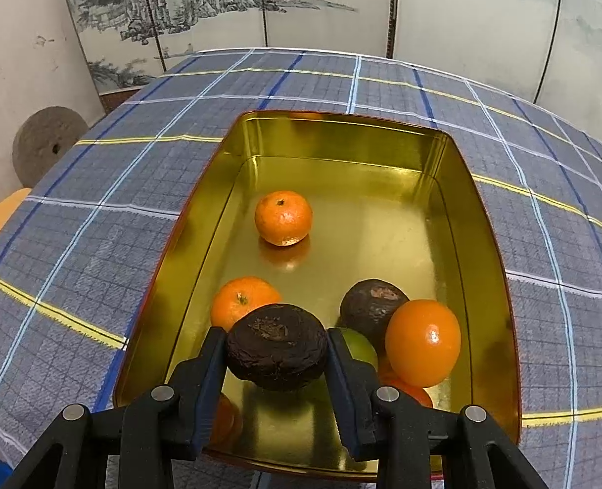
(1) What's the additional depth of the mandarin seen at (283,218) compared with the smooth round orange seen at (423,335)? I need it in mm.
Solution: 73 mm
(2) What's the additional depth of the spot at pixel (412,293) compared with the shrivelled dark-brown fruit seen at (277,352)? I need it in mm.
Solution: 85 mm
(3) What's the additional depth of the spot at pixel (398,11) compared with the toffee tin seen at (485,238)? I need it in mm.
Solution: 469 mm
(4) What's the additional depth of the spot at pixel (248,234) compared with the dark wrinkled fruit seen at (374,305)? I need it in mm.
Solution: 62 mm
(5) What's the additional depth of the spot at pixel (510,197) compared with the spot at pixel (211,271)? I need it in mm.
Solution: 57 mm
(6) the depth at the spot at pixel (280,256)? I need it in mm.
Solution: 200 mm
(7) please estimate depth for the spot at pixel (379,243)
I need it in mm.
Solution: 209 mm
